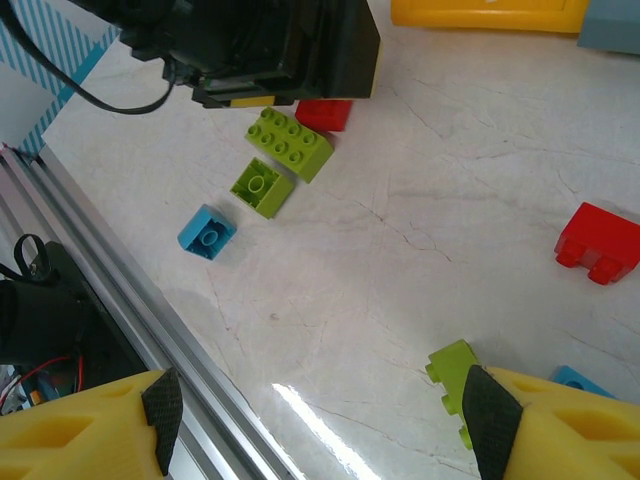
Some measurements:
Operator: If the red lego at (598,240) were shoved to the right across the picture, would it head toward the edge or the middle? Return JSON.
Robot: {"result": "the edge"}
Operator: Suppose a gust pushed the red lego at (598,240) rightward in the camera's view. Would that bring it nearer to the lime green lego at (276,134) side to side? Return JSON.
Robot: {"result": "no"}
